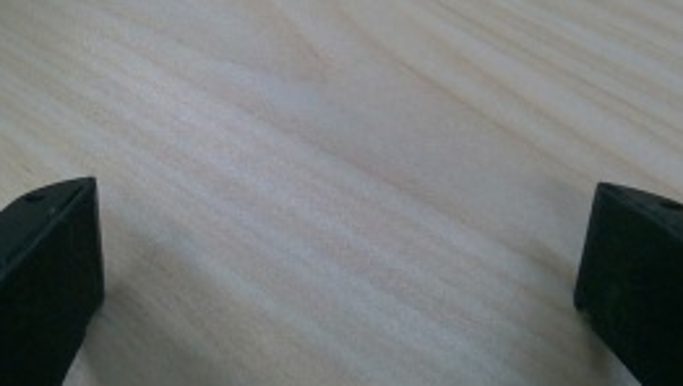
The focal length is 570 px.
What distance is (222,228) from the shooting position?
0.107 metres

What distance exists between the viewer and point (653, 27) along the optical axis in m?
0.138

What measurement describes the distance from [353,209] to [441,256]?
1.9 centimetres

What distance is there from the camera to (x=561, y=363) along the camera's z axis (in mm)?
103

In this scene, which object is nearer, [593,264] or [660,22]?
[593,264]

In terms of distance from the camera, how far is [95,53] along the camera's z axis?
0.121 meters

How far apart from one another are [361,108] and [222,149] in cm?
3.1

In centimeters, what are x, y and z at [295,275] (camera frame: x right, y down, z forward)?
(-0.9, 1.5, 10.5)

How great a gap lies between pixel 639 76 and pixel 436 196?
5.7 centimetres

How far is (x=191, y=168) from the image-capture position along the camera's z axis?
112 mm

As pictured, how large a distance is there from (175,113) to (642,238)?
0.087 meters

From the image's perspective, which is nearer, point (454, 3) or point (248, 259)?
point (248, 259)

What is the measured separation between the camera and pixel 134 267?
0.335ft

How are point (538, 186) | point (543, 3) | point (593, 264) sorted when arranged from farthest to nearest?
point (543, 3) → point (538, 186) → point (593, 264)

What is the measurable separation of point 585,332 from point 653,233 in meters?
0.033

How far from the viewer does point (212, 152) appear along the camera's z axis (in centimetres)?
11.4

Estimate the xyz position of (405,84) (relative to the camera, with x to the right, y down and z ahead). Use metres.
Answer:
(0.014, -0.024, 0.125)

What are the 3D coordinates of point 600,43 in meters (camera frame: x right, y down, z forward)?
(0.059, -0.035, 0.135)

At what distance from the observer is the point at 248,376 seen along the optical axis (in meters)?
0.096

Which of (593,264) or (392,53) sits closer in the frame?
(593,264)

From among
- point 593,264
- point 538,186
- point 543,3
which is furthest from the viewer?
point 543,3

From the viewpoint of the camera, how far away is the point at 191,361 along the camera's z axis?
0.096 m
